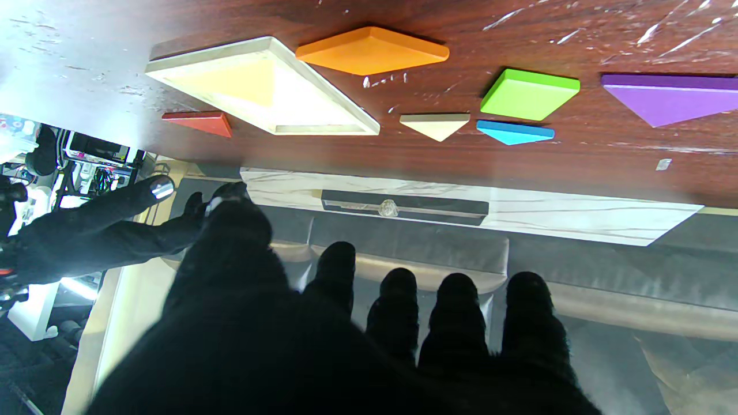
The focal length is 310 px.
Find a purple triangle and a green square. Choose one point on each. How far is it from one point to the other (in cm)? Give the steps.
Purple triangle: at (667, 98), depth ≈ 18.9 cm
Green square: at (526, 94), depth ≈ 20.8 cm
Gap in the image plane ≈ 7.9 cm
Depth gap = 20.8 - 18.9 = 1.9 cm
Distance = √(gap in the image plane² + depth gap²) = √(7.9² + 1.9²) = 8.1 cm
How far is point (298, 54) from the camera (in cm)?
21.2
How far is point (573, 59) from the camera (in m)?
0.177
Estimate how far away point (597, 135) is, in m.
0.274
